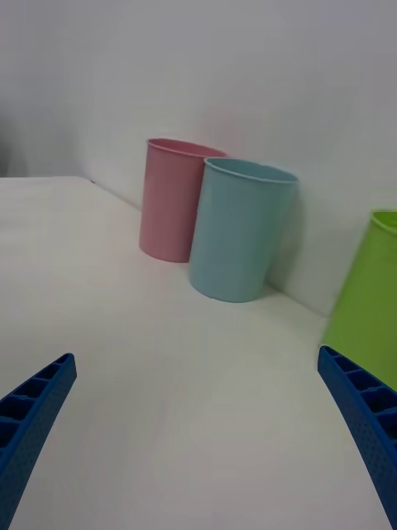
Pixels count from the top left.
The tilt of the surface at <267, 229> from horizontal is 88°.
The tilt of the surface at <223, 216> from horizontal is 87°.
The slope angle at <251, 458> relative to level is 0°.
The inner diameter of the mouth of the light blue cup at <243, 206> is 15.0 cm.
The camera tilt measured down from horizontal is 26°.
